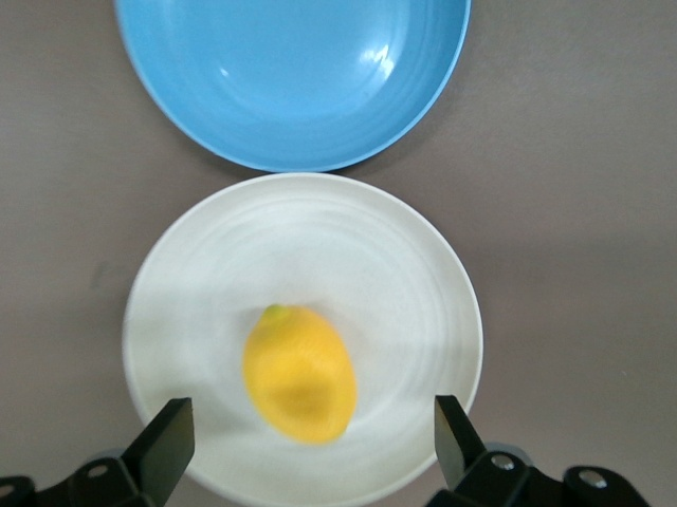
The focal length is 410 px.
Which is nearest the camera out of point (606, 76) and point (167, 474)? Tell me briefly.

Point (167, 474) is in front.

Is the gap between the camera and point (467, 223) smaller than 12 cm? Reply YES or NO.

NO

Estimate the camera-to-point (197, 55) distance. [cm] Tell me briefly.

It's about 26.9 cm away.

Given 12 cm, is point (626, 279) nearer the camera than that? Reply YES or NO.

NO

